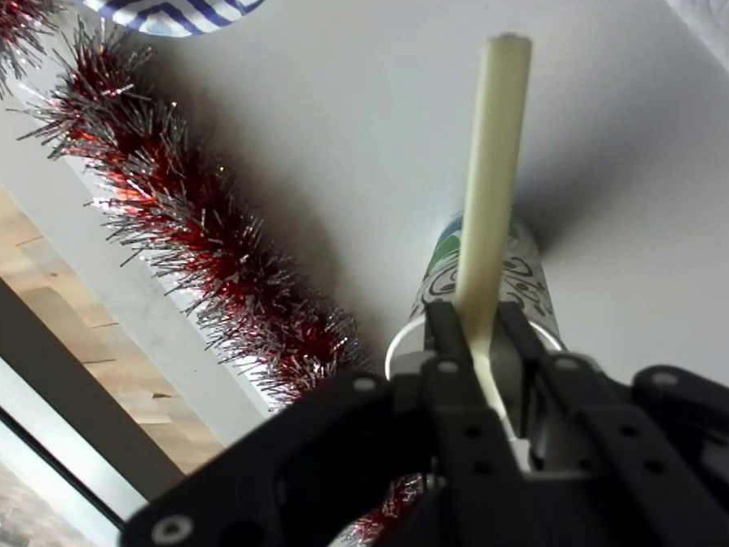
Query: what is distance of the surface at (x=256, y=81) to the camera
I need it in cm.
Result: I'd say 34.0 centimeters.
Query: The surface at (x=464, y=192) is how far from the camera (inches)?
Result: The camera is 14.0 inches from the surface at (x=464, y=192).
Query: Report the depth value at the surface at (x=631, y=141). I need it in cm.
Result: I'd say 31.6 centimeters.
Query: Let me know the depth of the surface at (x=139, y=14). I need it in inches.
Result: Roughly 11.3 inches from the viewpoint.
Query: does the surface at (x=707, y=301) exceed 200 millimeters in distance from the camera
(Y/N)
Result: Y.
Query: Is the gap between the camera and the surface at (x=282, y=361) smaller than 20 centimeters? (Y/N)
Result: N.
